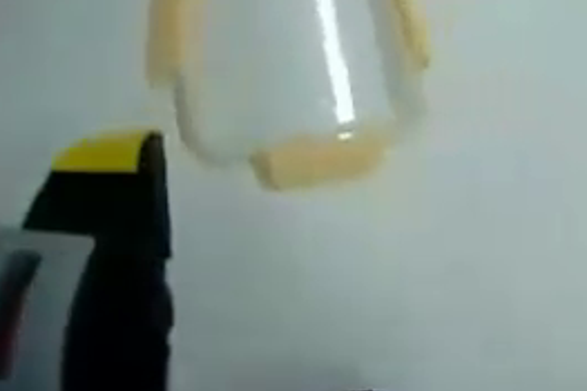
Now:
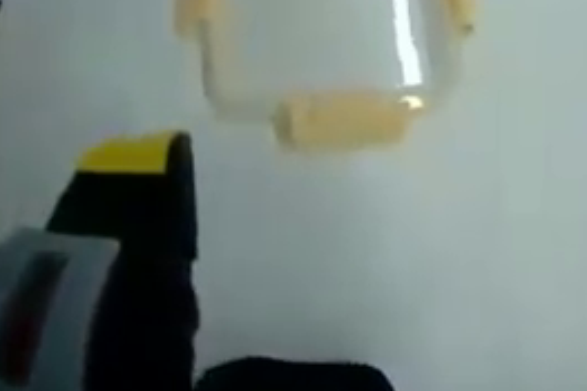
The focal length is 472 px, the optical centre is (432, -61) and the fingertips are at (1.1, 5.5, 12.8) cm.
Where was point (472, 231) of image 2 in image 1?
[453, 255]
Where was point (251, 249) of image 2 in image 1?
[241, 291]
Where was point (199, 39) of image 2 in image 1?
[172, 87]
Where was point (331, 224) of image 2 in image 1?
[318, 260]
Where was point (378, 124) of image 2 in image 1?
[352, 160]
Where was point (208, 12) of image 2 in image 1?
[180, 61]
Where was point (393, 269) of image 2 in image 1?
[384, 298]
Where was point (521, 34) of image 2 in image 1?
[474, 66]
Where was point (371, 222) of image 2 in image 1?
[357, 254]
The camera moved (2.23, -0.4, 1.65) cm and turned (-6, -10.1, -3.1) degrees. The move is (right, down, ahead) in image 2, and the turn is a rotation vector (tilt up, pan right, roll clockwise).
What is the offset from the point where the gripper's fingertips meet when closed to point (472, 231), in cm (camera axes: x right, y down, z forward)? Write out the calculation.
In image 1: (453, 255)
Lens distortion: too large to triangulate
Depth by eye ≈ 22.1 cm
Right of the camera ≈ 2.1 cm
Down from the camera ≈ 15.9 cm
From the fingertips = (right, down, depth) − fingertips = (2.1, 15.9, 22.1) − (1.1, 5.5, 12.8) = (1.0, 10.4, 9.3) cm
Would closing now pinch that exact spot? no
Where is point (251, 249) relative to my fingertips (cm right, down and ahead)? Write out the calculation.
In image 1: (241, 291)
Lens distortion: too large to triangulate
Depth by eye ≈ 17.8 cm
Right of the camera ≈ -8.7 cm
Down from the camera ≈ 14.9 cm
From the fingertips = (right, down, depth) − fingertips = (-8.7, 14.9, 17.8) − (1.1, 5.5, 12.8) = (-9.8, 9.4, 5.0) cm
Would closing now pinch that exact spot? no
